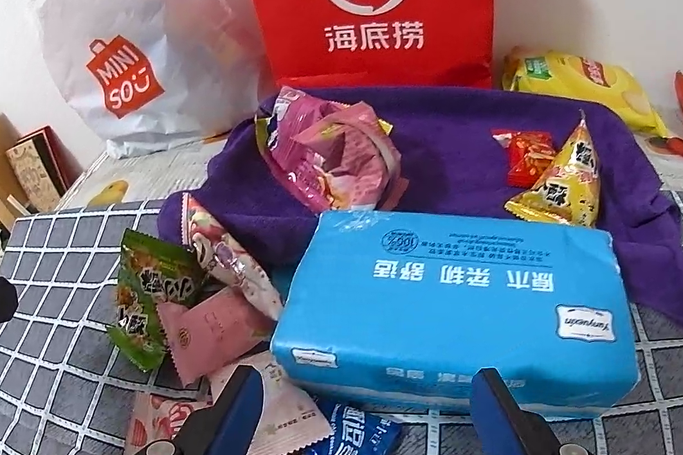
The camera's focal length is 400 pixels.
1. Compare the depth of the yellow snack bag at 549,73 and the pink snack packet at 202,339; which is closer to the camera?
the pink snack packet
